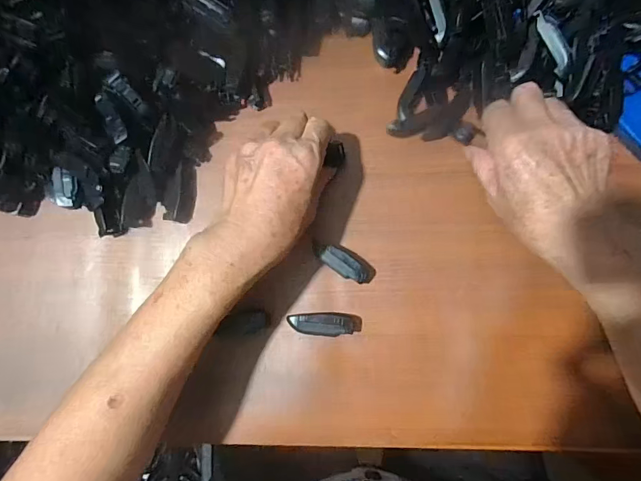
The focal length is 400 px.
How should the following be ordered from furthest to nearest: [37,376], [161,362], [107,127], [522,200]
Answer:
[37,376], [107,127], [522,200], [161,362]

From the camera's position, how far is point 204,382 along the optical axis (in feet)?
1.144

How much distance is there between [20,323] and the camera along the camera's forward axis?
14.40 inches

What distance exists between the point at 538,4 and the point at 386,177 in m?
0.181

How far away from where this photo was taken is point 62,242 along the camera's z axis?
0.366 m

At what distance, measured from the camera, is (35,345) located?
0.361m

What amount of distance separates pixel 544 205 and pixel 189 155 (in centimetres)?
28.3

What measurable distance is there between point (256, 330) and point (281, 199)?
131 millimetres

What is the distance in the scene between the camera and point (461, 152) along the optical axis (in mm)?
353

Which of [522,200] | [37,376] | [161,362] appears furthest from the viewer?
[37,376]

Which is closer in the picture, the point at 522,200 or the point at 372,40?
the point at 522,200

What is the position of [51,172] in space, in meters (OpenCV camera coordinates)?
(-0.227, -0.057, 0.341)

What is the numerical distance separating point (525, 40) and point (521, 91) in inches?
2.10

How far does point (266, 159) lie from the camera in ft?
0.926

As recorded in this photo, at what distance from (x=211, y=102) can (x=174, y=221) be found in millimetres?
110

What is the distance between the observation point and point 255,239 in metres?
0.267

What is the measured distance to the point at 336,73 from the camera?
0.376 metres

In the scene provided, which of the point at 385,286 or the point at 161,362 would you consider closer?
the point at 161,362

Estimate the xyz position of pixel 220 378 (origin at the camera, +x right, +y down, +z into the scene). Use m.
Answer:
(-0.088, 0.122, 0.351)

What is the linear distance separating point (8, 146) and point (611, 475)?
0.653 m

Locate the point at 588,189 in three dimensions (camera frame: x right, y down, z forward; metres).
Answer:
(0.177, -0.033, 0.269)

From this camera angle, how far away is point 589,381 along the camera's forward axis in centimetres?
33.7
